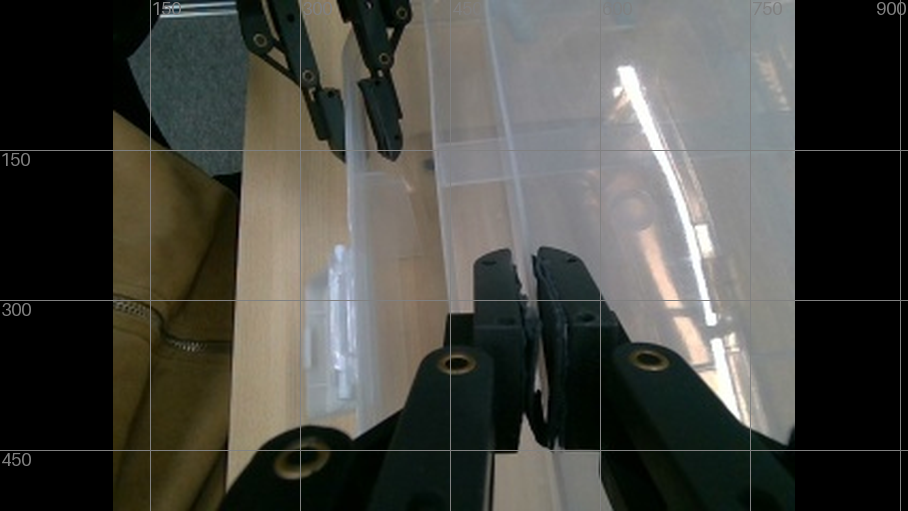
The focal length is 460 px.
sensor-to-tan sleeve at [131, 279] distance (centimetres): 24
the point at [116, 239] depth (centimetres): 25
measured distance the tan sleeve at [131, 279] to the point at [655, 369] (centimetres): 26
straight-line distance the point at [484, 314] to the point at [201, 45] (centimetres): 138
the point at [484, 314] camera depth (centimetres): 8
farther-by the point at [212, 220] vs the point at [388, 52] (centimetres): 9
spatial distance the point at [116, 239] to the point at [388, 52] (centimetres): 17
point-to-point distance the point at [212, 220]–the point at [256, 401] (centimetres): 13
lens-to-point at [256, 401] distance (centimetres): 27
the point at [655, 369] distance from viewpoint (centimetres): 7
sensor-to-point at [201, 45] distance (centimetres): 119
